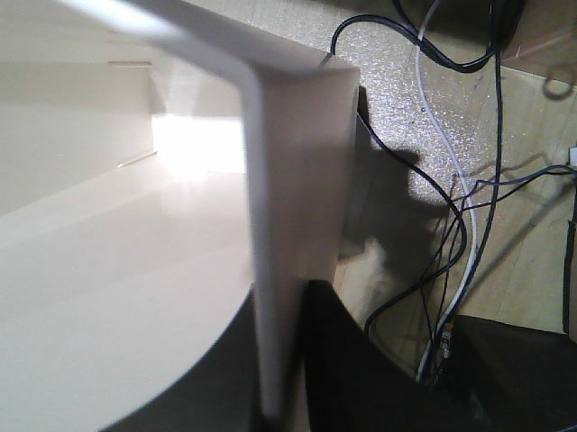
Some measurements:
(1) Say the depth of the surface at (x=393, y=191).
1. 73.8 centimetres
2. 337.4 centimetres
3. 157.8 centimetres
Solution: 1
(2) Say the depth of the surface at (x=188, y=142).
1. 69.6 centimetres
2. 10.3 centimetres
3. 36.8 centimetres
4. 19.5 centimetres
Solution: 1
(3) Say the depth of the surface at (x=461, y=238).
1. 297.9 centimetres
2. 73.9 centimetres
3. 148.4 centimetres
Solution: 2
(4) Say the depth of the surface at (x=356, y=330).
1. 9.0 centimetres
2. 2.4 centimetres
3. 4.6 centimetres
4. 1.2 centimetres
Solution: 1
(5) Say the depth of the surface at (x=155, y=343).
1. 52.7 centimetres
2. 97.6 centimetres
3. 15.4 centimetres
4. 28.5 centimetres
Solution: 4
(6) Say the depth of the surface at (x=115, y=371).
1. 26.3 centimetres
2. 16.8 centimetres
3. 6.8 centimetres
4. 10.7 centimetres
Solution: 1
